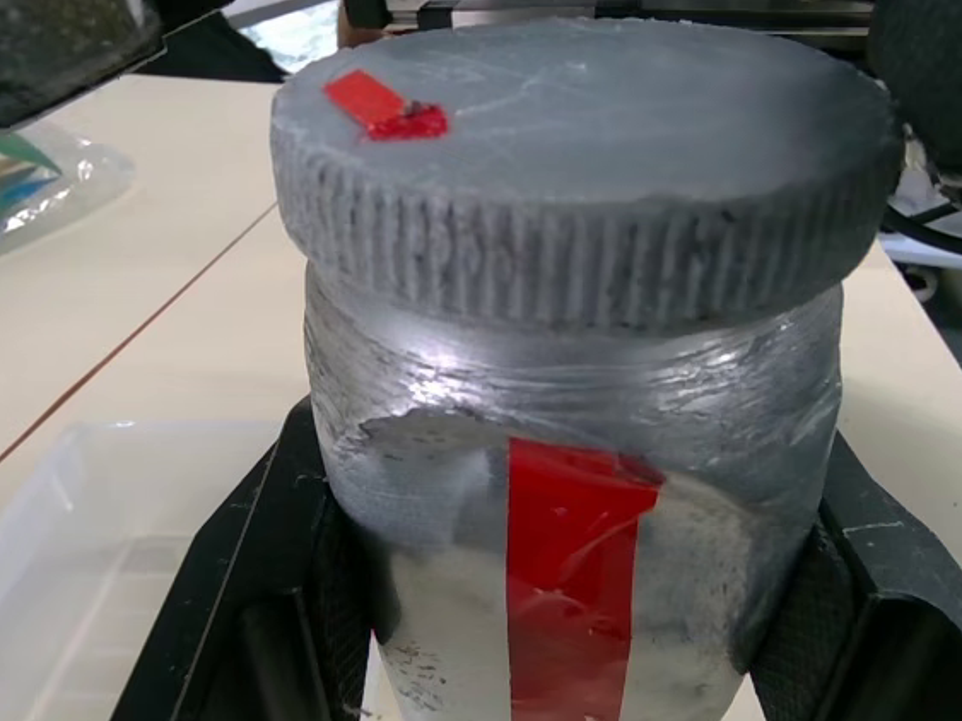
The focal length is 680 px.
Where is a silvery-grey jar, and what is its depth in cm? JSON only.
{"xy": [576, 525], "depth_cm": 5.6}
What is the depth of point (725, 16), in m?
0.08
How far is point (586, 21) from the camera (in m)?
0.07
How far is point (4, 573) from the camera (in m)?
0.18
